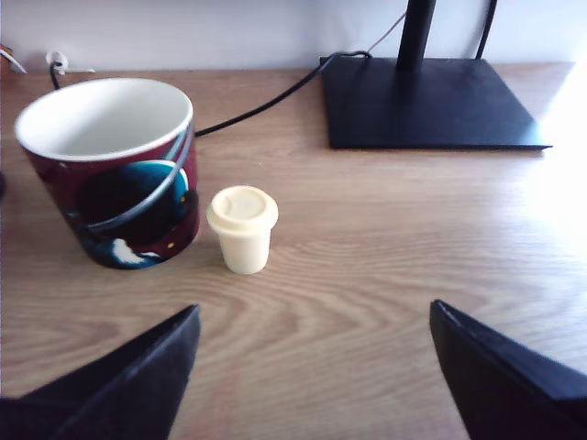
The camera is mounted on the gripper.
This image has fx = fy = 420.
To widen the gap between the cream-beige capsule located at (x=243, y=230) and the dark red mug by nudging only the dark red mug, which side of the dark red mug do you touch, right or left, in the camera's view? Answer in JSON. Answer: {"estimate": "right"}
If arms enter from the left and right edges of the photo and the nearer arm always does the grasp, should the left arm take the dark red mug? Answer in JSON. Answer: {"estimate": "yes"}
